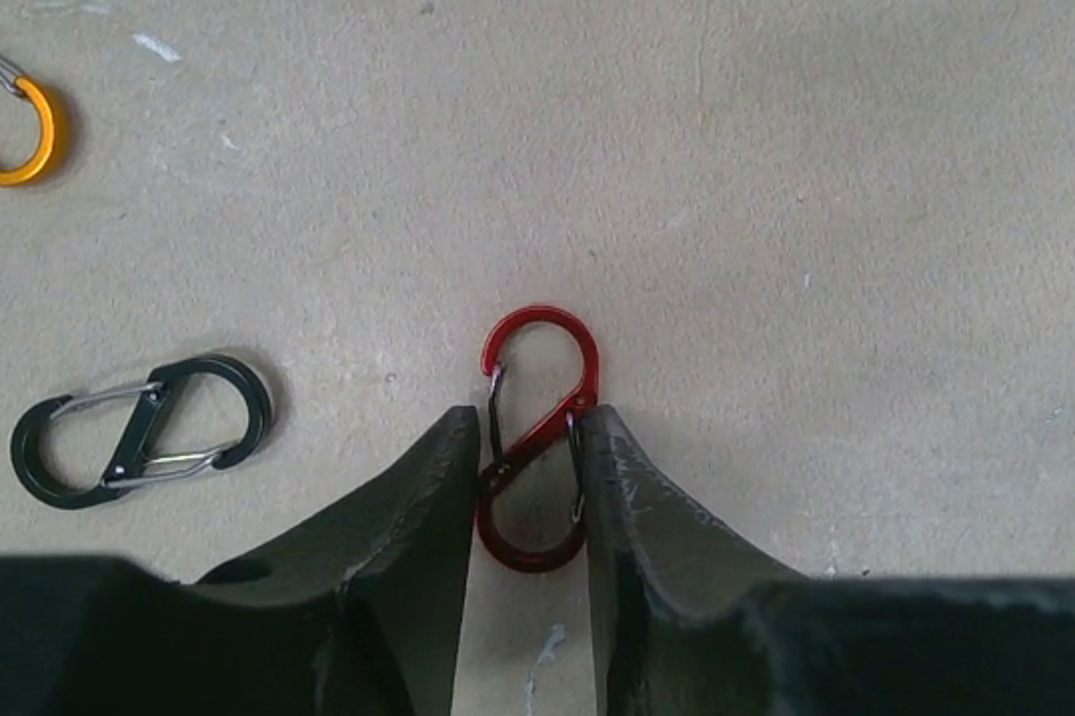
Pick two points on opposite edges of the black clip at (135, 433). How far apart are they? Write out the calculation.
Actual size ≈ 5.2 cm
Endpoints: (15, 468), (269, 395)
Size in pixels = √((269 - 15)² + (468 - 395)²) = 264 px
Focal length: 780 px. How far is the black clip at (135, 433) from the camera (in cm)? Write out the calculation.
Depth = focal length × actual size / size in pixels = 780 × 5.2 / 264 = 15.4 cm
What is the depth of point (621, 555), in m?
0.08
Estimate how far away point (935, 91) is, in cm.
14.9
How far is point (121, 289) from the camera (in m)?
0.15
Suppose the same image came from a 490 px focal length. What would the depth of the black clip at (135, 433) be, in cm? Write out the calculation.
Depth = focal length × actual size / size in pixels = 490 × 5.2 / 264 = 9.7 cm
